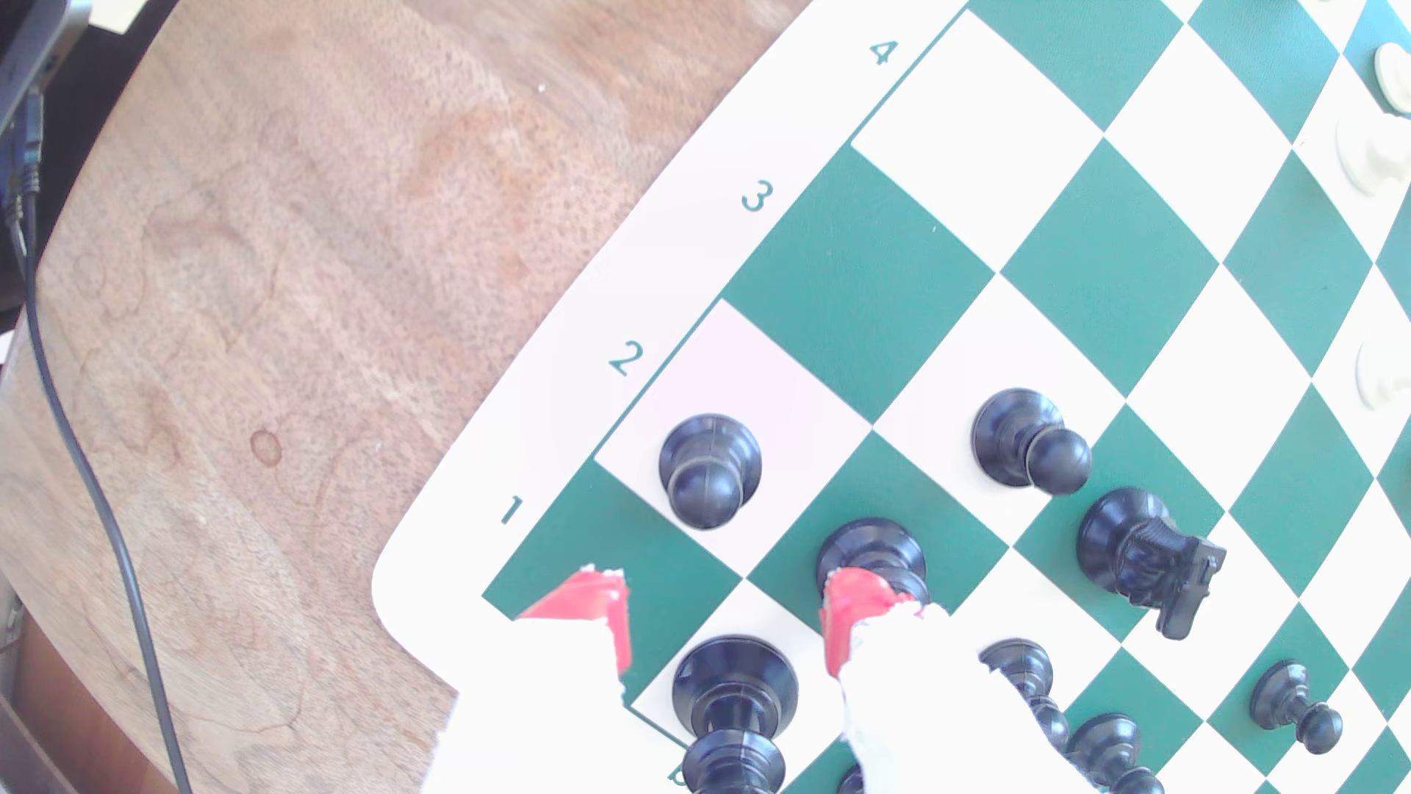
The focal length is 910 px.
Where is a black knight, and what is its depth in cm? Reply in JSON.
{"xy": [1145, 558], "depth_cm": 15.1}
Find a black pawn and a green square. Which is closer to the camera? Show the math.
Black pawn: pixel (710, 473), depth ≈ 14.2 cm
Green square: pixel (855, 282), depth ≈ 16.4 cm
Depths: 14.2 < 16.4
Answer: black pawn
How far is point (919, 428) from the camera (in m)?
0.168
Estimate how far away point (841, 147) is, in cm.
16.1
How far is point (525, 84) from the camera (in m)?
0.159
